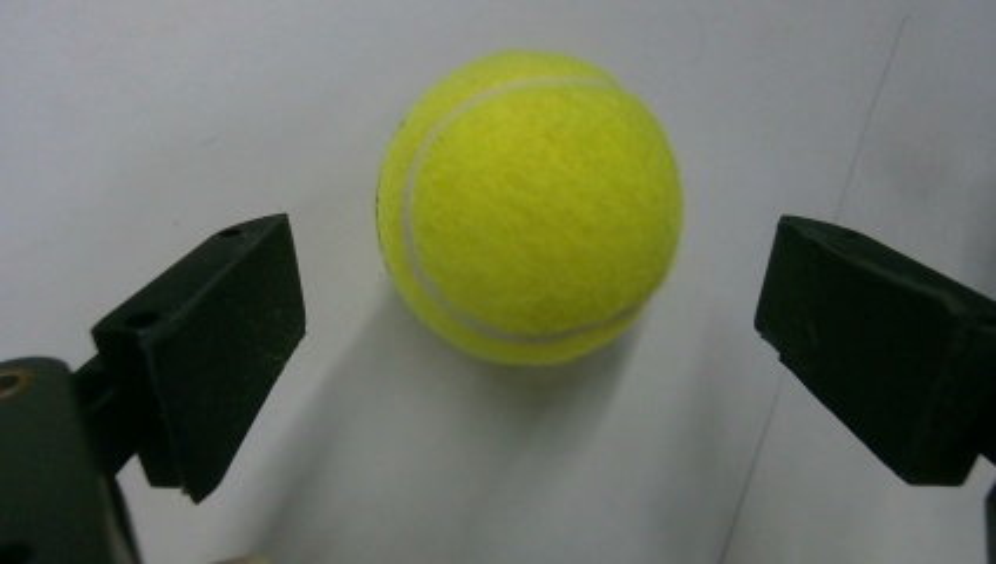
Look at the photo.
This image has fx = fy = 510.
<question>For a 0.023 m opening, is the ball narrow enough?</question>
<answer>Nope.</answer>
